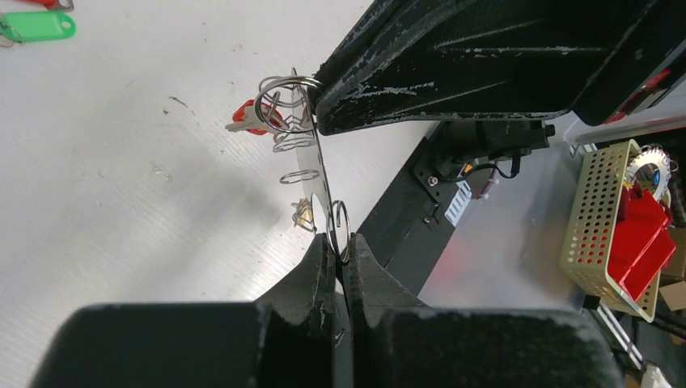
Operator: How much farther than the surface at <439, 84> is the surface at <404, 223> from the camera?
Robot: 358 mm.
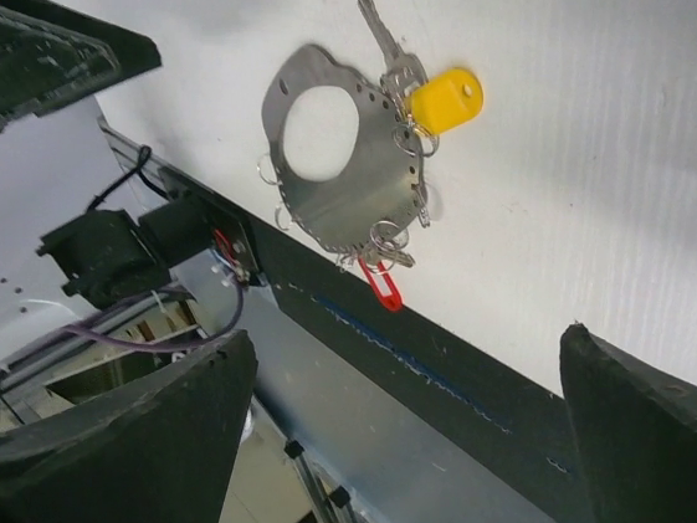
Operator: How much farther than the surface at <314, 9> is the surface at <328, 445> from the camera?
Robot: 463 mm.
